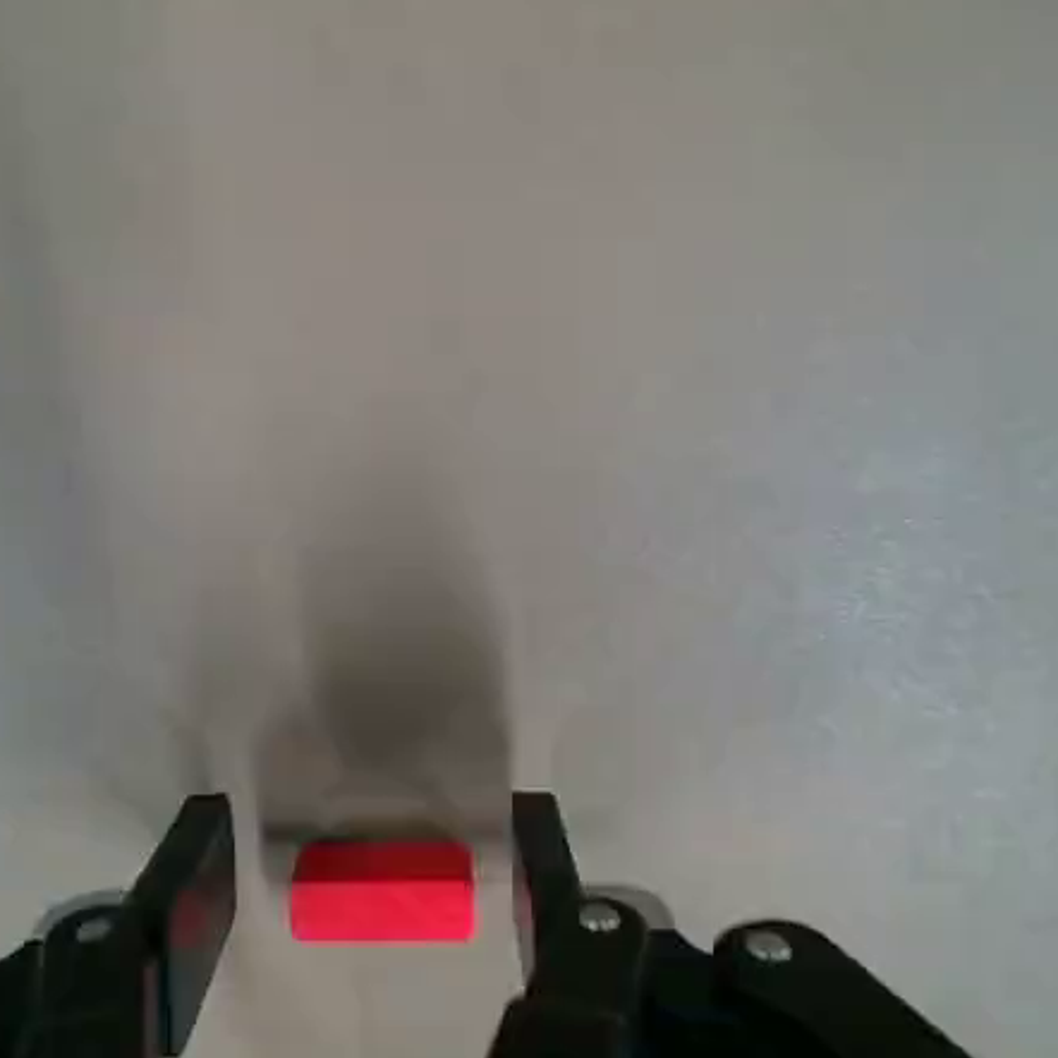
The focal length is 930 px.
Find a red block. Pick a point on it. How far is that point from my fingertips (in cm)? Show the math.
Where the fingertips would meet: at (378, 836), depth ≈ 15.6 cm
Red block: at (360, 889), depth ≈ 15.5 cm
Forward = object depth − fingertip depth = 15.5 − 15.6 = -0.1 cm
Right of the fingertips ≈ -0.3 cm
Down from the fingertips ≈ 0.9 cm
Total distance = √(forward² + right² + down²) = √((-0.1)² + (-0.3)² + 0.9²) = 1.0 cm
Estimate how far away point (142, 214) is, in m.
0.149
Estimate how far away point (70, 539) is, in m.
0.157
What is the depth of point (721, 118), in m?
0.145
